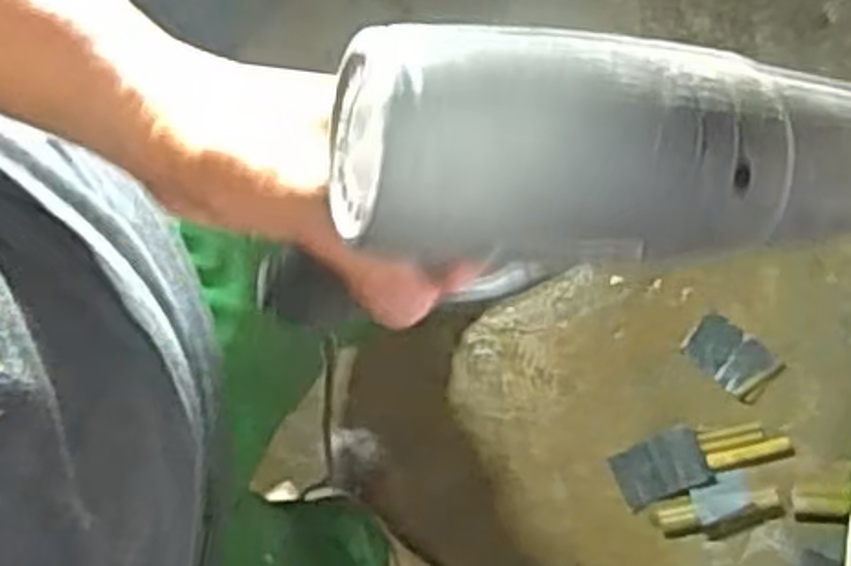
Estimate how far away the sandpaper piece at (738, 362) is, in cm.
135.6
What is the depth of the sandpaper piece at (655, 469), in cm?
133.8
